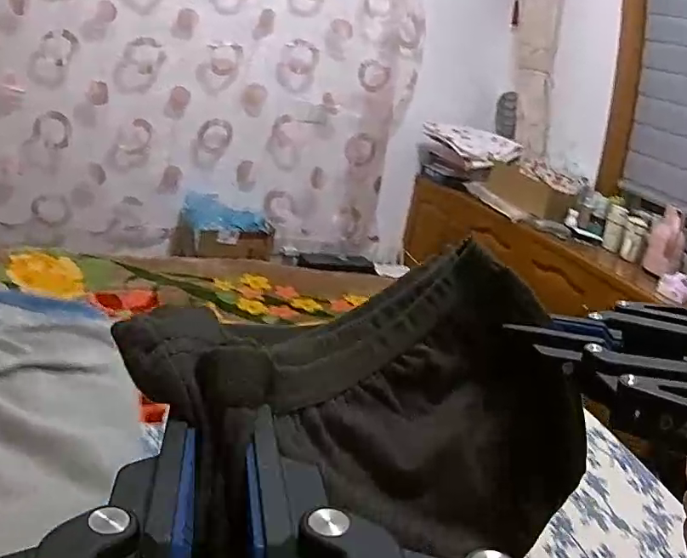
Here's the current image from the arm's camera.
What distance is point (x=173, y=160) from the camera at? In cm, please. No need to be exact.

188

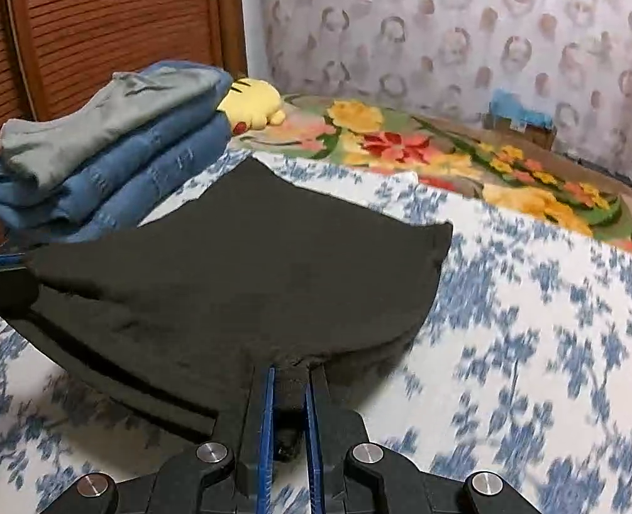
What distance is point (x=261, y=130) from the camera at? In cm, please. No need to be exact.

114

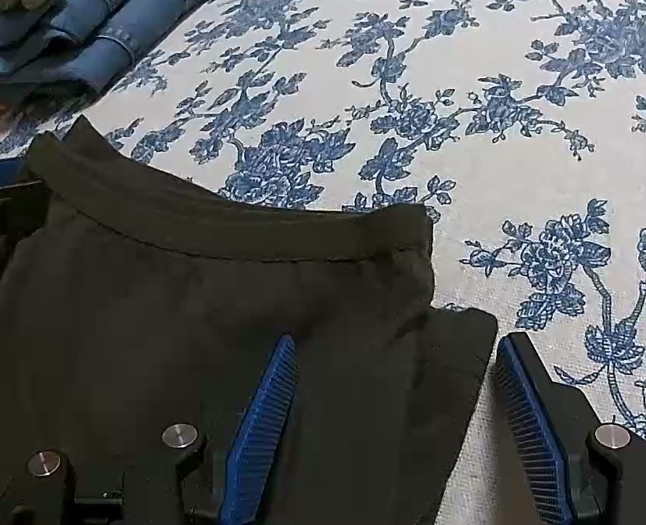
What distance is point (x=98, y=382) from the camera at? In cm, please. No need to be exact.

15

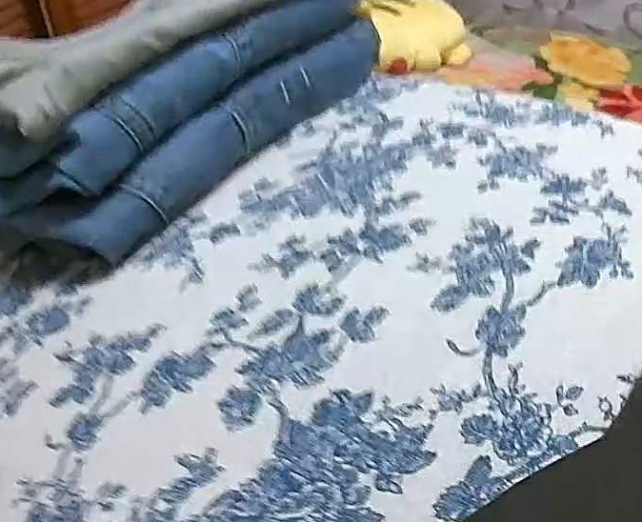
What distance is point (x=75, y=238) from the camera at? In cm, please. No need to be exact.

25

